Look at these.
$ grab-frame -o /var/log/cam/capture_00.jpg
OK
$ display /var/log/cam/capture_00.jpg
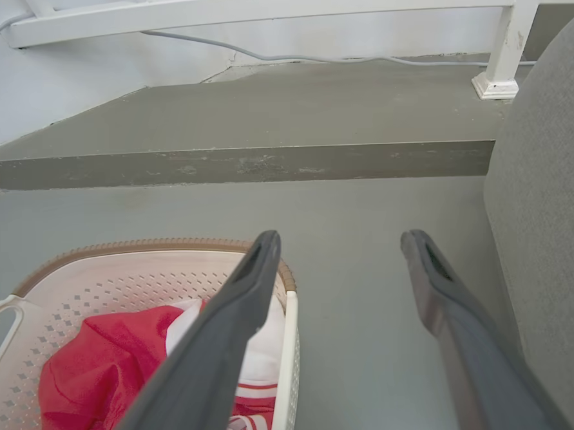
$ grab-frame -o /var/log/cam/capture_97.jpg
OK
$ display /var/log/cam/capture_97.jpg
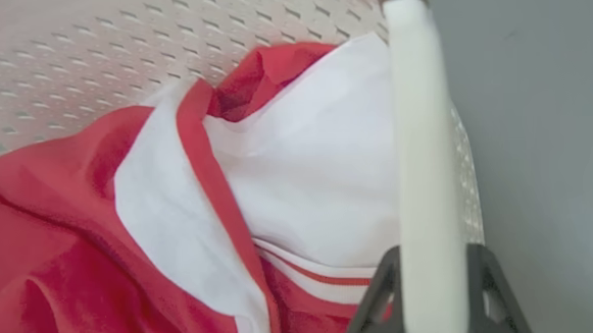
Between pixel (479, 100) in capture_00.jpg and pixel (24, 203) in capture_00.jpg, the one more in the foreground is pixel (479, 100) in capture_00.jpg.
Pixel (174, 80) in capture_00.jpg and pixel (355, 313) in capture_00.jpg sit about 71.3 centimeters from each other.
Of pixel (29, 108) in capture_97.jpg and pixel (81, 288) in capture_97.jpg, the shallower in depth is pixel (81, 288) in capture_97.jpg.
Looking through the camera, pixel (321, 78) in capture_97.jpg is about 19.2 centimeters away.
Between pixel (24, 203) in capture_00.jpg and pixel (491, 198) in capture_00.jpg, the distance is 82.6 centimeters.
